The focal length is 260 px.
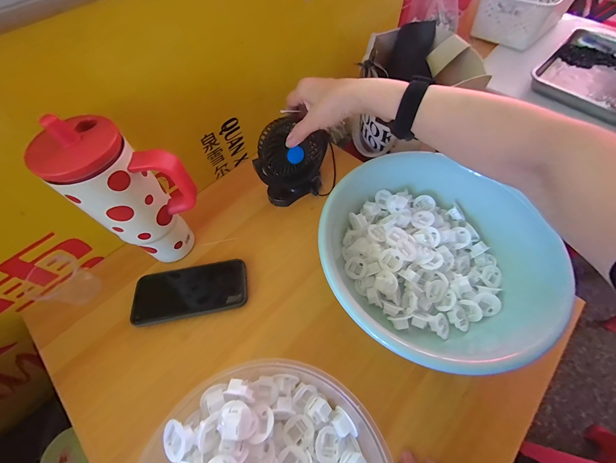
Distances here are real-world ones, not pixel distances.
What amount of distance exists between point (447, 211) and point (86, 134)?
19.20 inches

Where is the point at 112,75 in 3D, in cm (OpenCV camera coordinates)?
(-35.6, -28.4, 47.6)

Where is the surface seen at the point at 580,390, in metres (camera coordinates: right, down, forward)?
(0.794, 0.462, 0.762)

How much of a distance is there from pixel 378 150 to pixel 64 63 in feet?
1.85

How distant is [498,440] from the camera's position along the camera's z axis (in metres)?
0.30

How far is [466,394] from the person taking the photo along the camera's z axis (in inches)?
13.12

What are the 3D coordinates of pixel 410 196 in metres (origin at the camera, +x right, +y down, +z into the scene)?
(0.173, -0.059, 0.439)

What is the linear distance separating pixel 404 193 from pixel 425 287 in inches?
6.24

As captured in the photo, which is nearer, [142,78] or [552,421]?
[142,78]

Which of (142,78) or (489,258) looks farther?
(142,78)

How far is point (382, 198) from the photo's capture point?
1.432 feet

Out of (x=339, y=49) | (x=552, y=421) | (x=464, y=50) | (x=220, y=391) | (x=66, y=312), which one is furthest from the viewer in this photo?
(x=552, y=421)

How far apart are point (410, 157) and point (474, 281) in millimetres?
215

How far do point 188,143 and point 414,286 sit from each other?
551 mm

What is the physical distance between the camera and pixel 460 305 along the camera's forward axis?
14.57 inches

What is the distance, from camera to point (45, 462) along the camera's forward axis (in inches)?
15.89

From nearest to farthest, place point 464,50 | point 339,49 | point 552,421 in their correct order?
point 464,50 < point 339,49 < point 552,421

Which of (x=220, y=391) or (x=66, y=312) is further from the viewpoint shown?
(x=66, y=312)

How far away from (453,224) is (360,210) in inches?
6.18

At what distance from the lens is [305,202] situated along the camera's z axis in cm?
48.1

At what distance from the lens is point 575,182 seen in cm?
22.0

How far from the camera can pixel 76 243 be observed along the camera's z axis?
398 millimetres

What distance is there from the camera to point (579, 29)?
28.80 inches
